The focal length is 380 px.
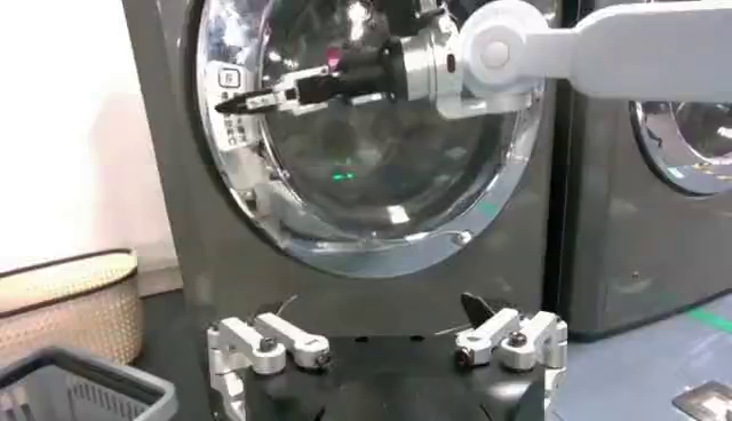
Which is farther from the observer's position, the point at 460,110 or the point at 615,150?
the point at 615,150

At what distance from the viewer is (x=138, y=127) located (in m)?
1.163

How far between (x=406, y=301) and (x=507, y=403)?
0.590m

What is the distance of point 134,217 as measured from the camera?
1201 mm

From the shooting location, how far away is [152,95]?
48.6 cm

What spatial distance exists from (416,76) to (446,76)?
32 mm

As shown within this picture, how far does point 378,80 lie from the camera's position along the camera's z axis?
0.410 metres

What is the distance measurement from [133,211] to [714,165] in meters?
1.583

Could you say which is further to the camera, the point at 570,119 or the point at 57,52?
the point at 57,52

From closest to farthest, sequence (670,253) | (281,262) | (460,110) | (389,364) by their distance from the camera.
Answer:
(389,364) < (460,110) < (281,262) < (670,253)

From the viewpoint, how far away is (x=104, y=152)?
1.136 meters

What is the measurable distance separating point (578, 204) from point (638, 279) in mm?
275

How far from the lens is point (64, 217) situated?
3.703ft

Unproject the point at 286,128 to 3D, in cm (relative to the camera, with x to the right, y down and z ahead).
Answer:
(-11.3, -12.1, 52.7)

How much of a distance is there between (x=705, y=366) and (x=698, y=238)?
327mm

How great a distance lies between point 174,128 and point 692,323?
1188mm

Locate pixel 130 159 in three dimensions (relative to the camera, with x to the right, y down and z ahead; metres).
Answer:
(-0.735, -0.174, 1.168)

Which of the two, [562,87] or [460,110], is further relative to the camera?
[562,87]

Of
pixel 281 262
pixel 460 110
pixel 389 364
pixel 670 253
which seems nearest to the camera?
pixel 389 364

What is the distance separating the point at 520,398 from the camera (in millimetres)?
131

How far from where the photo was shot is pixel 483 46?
385 mm

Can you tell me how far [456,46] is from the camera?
1.293 ft

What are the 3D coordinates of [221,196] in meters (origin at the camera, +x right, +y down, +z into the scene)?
(-0.211, -0.028, 0.545)
